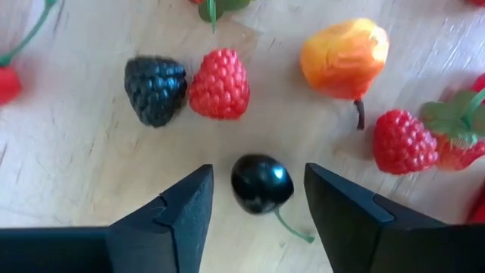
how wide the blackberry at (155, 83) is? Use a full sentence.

The breadth of the blackberry at (155, 83) is about 0.8 inches.

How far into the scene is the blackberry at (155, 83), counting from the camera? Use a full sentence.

The blackberry at (155, 83) appears at a camera distance of 3.4 inches.

